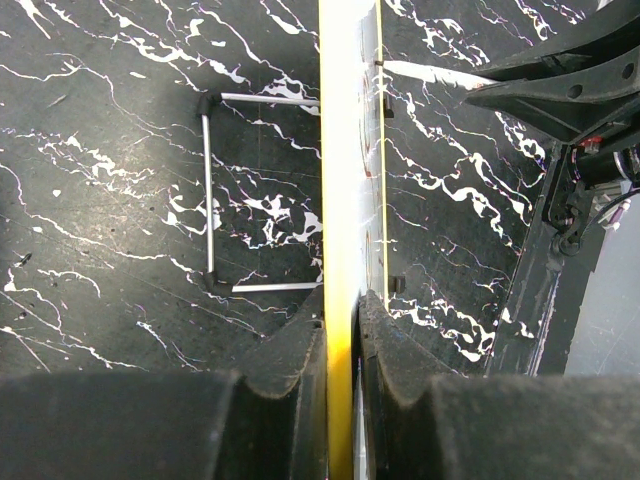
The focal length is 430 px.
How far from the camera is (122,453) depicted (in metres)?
0.03

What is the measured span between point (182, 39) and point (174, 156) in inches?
3.64

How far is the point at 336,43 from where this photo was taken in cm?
10.6

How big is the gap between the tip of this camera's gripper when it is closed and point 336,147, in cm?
6.0

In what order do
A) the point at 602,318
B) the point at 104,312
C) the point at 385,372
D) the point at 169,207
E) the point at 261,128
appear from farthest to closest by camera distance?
1. the point at 602,318
2. the point at 261,128
3. the point at 169,207
4. the point at 104,312
5. the point at 385,372

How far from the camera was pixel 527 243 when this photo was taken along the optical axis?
18.96 inches

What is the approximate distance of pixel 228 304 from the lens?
1.119ft

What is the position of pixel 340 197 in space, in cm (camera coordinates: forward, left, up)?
(10.7, -0.5, 1.0)

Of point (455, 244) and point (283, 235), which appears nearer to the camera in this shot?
point (283, 235)

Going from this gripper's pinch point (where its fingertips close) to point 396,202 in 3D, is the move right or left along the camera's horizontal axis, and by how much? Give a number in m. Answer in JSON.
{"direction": "right", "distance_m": 0.065}

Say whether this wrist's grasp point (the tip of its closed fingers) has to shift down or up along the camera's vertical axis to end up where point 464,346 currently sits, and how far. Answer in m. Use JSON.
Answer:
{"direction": "down", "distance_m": 0.090}

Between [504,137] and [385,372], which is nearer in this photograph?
[385,372]

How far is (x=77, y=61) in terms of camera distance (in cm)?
31.2

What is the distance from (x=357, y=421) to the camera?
0.11m

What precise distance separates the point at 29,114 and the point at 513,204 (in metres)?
0.45

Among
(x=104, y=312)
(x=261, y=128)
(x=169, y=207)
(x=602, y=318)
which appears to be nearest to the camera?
(x=104, y=312)

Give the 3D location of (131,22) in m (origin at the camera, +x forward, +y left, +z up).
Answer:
(0.327, 0.138, 0.160)

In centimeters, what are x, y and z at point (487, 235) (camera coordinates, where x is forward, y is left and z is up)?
(45.7, -18.2, 0.5)

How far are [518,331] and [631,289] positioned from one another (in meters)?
0.23

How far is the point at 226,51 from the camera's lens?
0.35 metres

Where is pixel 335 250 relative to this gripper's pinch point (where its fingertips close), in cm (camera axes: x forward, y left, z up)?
(-4.2, 0.5, 1.7)

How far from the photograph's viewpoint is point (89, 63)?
1.032 feet

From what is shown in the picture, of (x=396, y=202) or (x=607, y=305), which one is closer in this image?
(x=396, y=202)

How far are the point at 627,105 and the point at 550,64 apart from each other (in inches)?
2.36

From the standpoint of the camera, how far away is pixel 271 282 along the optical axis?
0.36 metres

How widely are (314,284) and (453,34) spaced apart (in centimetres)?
31.0

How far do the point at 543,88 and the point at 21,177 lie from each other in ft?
1.10
